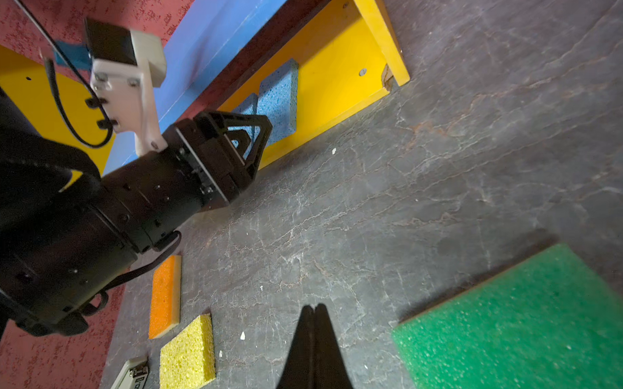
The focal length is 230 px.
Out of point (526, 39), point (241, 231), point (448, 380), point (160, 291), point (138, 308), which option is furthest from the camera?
point (138, 308)

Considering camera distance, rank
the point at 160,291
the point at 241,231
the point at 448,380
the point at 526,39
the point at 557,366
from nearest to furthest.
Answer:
the point at 557,366
the point at 448,380
the point at 526,39
the point at 241,231
the point at 160,291

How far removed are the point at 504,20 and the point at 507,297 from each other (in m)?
0.210

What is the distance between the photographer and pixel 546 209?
148mm

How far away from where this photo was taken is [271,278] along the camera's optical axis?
0.921ft

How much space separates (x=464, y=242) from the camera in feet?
0.557

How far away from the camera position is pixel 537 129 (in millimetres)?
161

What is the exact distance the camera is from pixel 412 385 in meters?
0.167

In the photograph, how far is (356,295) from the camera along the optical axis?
0.688 ft

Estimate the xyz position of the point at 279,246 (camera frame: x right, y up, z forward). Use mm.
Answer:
(-41, -61, 287)

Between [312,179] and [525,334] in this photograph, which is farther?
[312,179]

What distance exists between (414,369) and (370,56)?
278mm

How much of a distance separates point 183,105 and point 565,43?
0.330 metres

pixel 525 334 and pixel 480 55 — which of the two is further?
pixel 480 55

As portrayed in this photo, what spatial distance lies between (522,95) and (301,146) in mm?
224

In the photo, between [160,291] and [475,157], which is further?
[160,291]

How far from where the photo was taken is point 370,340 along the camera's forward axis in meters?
0.192

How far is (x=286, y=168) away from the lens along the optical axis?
320mm

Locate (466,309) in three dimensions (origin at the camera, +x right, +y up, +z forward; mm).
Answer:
(97, -67, 144)

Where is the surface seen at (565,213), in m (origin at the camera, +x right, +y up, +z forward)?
(0.158, -0.011, 0.143)

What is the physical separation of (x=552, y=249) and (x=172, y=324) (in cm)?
47.3

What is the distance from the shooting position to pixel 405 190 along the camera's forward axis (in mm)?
208

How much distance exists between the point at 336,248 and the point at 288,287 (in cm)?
7.4
